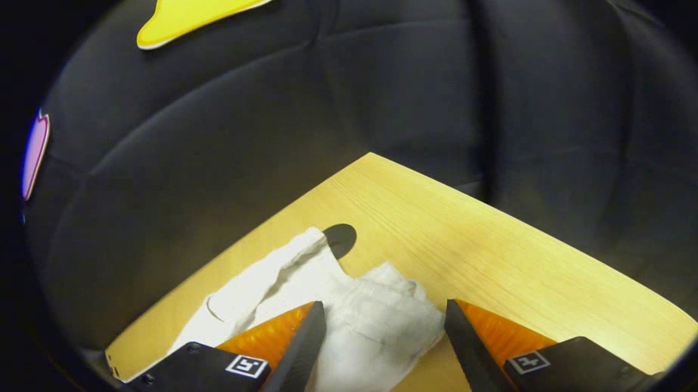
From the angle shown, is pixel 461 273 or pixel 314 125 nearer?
pixel 461 273

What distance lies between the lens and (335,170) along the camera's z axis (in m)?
0.38

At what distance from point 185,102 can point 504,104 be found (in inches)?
21.43

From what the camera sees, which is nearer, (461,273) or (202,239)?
(461,273)

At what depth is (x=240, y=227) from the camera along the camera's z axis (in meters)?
0.35

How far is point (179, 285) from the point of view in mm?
331

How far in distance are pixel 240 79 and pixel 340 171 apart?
0.728 ft

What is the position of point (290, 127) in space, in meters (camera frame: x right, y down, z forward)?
(-0.078, -0.102, 0.301)

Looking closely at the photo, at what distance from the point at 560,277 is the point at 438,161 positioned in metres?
0.35

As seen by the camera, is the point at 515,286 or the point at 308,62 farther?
the point at 308,62

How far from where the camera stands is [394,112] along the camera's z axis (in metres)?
0.36

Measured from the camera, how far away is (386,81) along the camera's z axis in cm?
32.3

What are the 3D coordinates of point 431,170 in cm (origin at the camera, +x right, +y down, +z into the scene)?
(16.3, -5.9, 46.0)

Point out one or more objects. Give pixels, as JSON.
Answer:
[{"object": "bunched waist", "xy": [375, 325]}]

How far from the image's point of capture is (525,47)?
28.6cm

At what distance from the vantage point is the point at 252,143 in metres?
0.29

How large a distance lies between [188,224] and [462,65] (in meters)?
0.56

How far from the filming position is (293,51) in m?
0.24
